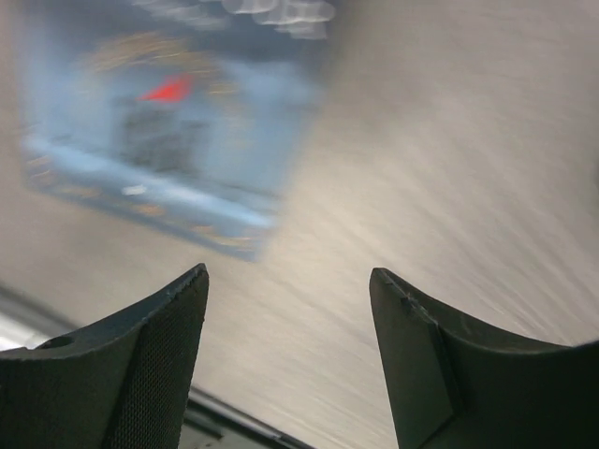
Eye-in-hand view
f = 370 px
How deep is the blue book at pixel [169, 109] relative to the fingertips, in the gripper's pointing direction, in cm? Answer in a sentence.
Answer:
For the fingertips to be even with the blue book at pixel [169, 109], the arm must advance 8.7 centimeters.
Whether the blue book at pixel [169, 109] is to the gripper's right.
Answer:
Nope
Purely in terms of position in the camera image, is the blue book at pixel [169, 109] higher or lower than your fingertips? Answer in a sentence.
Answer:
In the camera image, the blue book at pixel [169, 109] appears higher than the fingertips.
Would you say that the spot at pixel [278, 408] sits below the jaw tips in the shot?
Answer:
Yep.
